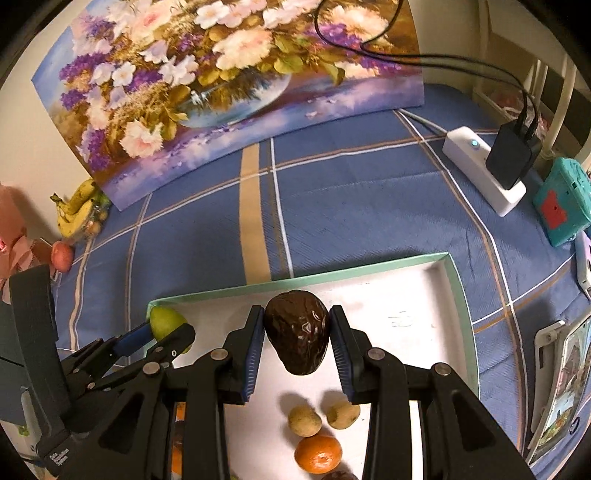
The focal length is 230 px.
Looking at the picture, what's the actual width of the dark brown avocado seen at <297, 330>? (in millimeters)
To fit around the dark brown avocado seen at <297, 330>, the fingers should spread 32 mm.
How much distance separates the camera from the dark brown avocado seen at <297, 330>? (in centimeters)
In camera coordinates, the dark brown avocado seen at <297, 330> has a depth of 10 cm.
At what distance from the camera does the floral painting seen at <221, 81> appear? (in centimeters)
From the viewpoint of this photo, the floral painting seen at <221, 81> is 22 cm away.
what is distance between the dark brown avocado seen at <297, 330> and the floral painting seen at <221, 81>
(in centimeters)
The estimated distance from the floral painting seen at <221, 81> to the dark brown avocado seen at <297, 330> is 30 cm.
